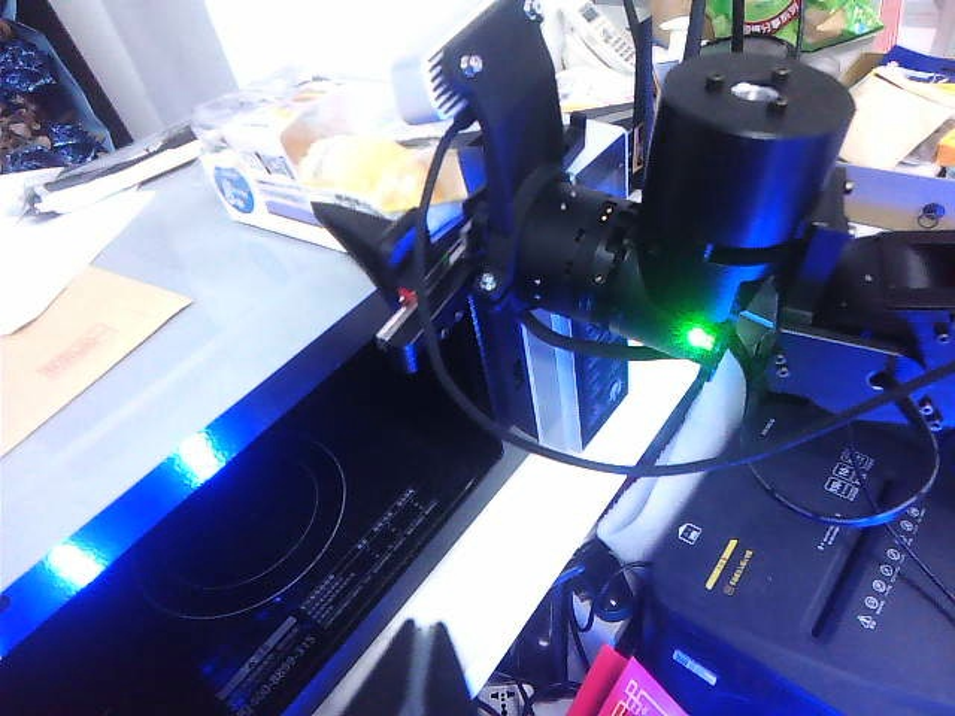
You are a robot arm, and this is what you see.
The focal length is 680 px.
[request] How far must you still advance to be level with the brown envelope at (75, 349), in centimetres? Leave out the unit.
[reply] 22
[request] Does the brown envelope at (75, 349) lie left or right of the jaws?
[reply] left
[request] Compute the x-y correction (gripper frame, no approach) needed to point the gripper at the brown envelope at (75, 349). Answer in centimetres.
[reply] 19 to the left, 7 down
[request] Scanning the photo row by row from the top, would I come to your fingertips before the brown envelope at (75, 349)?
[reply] no
